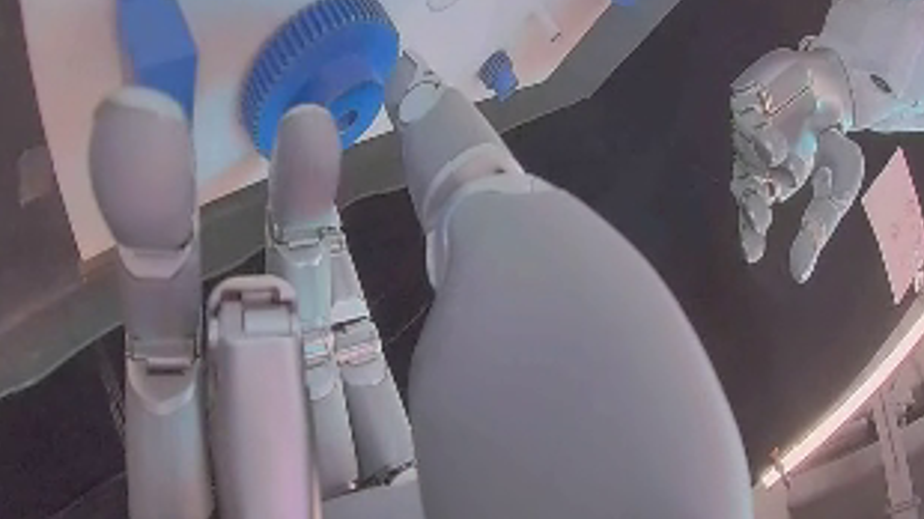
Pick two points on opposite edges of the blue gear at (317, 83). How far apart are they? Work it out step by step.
Actual size ≈ 5.2 cm
Opposite edges: (256, 145), (385, 16)
Size in the image = √((385 − 256)² + (145 − 16)²) = 182 px
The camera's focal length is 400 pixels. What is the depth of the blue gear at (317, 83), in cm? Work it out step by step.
Distance = focal length × actual size / size in the image = 400 × 5.2 / 182 = 11.4 cm
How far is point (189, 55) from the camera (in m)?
0.062
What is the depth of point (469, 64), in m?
0.231
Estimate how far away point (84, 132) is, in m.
0.083
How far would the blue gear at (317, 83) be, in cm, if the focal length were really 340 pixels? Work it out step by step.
Distance = focal length × actual size / size in the image = 340 × 5.2 / 182 = 9.7 cm
